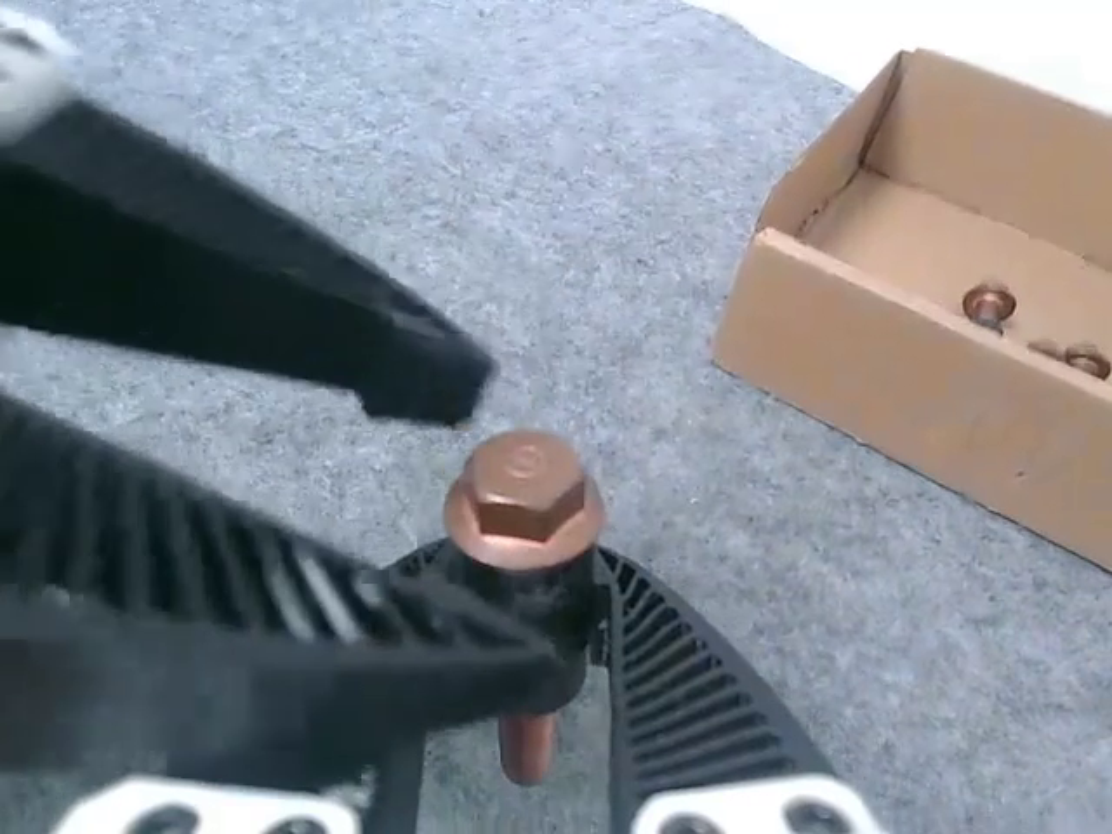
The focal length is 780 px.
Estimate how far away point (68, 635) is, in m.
0.06
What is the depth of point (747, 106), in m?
0.45
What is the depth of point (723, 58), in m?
0.48
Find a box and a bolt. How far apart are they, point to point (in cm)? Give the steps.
Box: at (956, 178), depth ≈ 40.0 cm
Bolt: at (991, 303), depth ≈ 33.9 cm
Gap in the image plane ≈ 7.4 cm
Depth gap = 40.0 − 33.9 = 6.1 cm
Total distance = √(gap in the image plane² + depth gap²) = √(7.4² + 6.1²) = 9.6 cm
